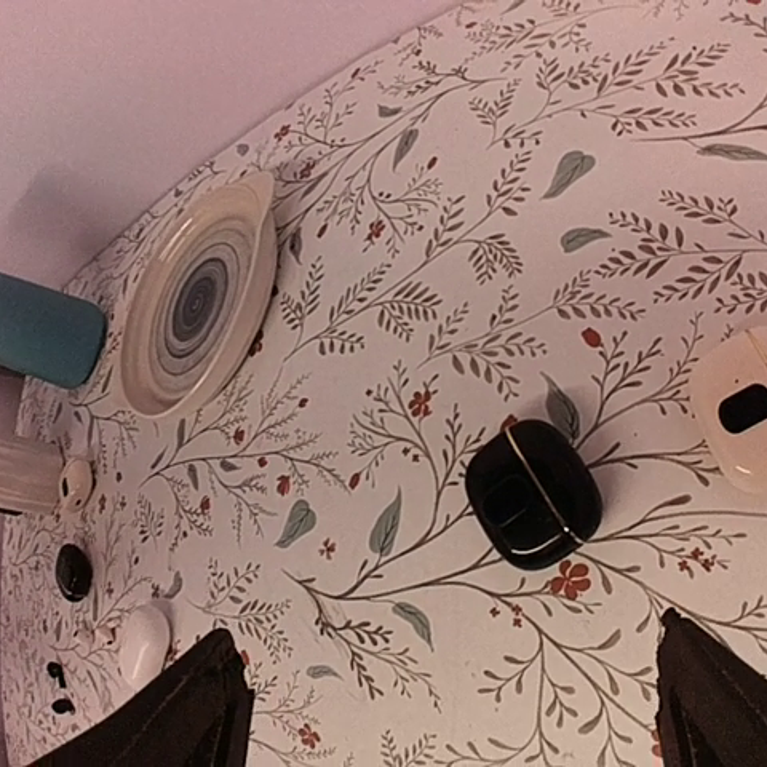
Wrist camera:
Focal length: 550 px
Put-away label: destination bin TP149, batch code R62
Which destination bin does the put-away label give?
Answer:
The label gives destination bin TP149.
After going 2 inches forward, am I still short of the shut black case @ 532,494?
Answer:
yes
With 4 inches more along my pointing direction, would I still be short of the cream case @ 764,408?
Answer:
no
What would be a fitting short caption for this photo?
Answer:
Small items on a floral tabletop
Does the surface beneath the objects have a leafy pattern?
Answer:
Yes, it does.
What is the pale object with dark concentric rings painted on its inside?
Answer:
It is a shallow oval dish.
